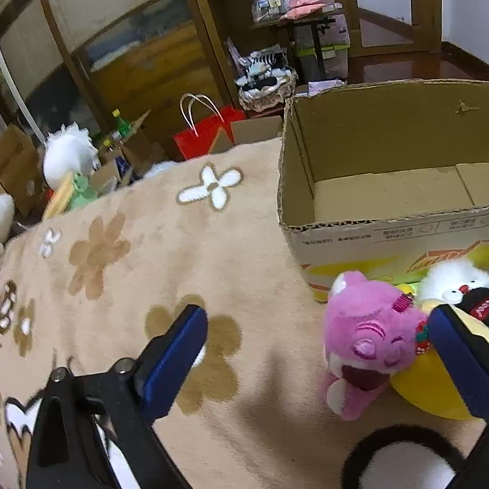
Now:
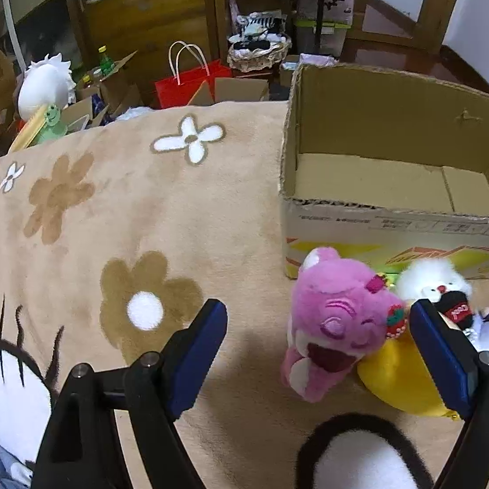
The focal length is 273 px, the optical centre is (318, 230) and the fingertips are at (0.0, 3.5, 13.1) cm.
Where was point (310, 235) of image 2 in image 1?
[323, 258]
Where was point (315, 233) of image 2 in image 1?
[325, 255]
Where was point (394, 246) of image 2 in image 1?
[408, 254]
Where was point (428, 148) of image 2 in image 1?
[438, 150]
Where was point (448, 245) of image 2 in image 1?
[463, 242]
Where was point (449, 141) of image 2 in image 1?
[456, 138]
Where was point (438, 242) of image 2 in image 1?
[451, 242]
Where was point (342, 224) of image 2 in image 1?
[349, 243]
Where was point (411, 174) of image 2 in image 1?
[427, 179]
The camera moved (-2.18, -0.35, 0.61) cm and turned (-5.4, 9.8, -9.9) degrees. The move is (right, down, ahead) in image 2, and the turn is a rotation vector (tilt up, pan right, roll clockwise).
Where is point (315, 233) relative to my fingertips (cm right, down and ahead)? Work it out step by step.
Same point in image 1: (325, 255)
Lens distortion: small
Corrected for the turn = (325, 255) rotated by (5.4, -9.8, 9.9) degrees = (276, 226)
Parallax in x = 276 - 315 = -39 px
Pixels from centre = 276 - 318 = -42 px
Depth = (focal length × move right - pixels from centre × move ahead) / parallax = (273 × (-2.18) - (-42) × 0.61) / (-39) = (-595.14 - (-25.62)) / (-39) = -569.52 / (-39) = 14.6 cm
Right of the camera = (x - centre x) × depth / focal length = (315 - 318) × 14.6 / 273 = -0.2 cm
Down from the camera = (y - centre y) × depth / focal length = (233 - 230) × 14.6 / 273 = 0.2 cm
From the fingertips = (right, down, depth) - fingertips = (-0.2, 0.2, 14.6) - (0.0, 3.5, 13.1) = (-0.2, -3.3, 1.5) cm
Is that point where the fingertips would close? no
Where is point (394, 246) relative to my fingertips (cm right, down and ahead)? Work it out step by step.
Same point in image 1: (408, 254)
Lens distortion: small
Corrected for the turn = (408, 254) rotated by (5.4, -9.8, 9.9) degrees = (355, 238)
Parallax in x = 355 - 394 = -39 px
Pixels from centre = 355 - 318 = 37 px
Depth = (focal length × move right - pixels from centre × move ahead) / parallax = (273 × (-2.18) - 37 × 0.61) / (-39) = (-595.14 - 22.57) / (-39) = -617.71 / (-39) = 15.8 cm
Right of the camera = (x - centre x) × depth / focal length = (394 - 318) × 15.8 / 273 = 4.4 cm
Down from the camera = (y - centre y) × depth / focal length = (246 - 230) × 15.8 / 273 = 0.9 cm
From the fingertips = (right, down, depth) - fingertips = (4.4, 0.9, 15.8) - (0.0, 3.5, 13.1) = (4.4, -2.6, 2.7) cm
Is that point where the fingertips would close? no
